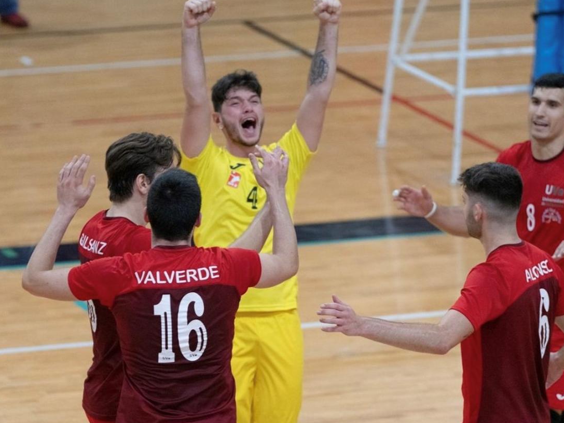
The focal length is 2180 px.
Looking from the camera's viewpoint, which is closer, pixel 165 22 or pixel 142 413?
pixel 142 413

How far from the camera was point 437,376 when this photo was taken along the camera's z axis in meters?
13.4

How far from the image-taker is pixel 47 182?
20150mm

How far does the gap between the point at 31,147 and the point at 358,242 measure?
553 cm

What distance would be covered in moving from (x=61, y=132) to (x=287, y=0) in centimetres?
1306

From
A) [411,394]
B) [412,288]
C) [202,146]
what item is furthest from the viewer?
[412,288]

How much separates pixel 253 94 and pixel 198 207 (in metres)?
3.14

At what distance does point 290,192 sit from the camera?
1052 centimetres

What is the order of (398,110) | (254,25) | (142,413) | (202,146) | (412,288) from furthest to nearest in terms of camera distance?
(254,25) → (398,110) → (412,288) → (202,146) → (142,413)

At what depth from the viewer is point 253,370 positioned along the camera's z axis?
9.99 m

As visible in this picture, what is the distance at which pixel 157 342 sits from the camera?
7537mm

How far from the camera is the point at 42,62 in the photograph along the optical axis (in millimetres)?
28320

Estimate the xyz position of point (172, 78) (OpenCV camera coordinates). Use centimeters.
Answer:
(-135, -164, 2686)

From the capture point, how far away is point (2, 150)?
21882 mm

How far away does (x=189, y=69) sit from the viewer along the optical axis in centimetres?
1011

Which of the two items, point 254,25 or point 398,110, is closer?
point 398,110

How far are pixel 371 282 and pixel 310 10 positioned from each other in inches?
717

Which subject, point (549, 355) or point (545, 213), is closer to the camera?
point (549, 355)

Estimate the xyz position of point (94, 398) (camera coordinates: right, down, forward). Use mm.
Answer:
(-739, 739, 8614)

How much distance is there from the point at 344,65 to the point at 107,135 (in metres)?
6.30

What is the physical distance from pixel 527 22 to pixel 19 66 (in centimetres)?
816

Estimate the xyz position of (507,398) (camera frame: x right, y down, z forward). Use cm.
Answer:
(82, 68, 792)

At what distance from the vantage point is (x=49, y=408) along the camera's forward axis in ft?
41.2
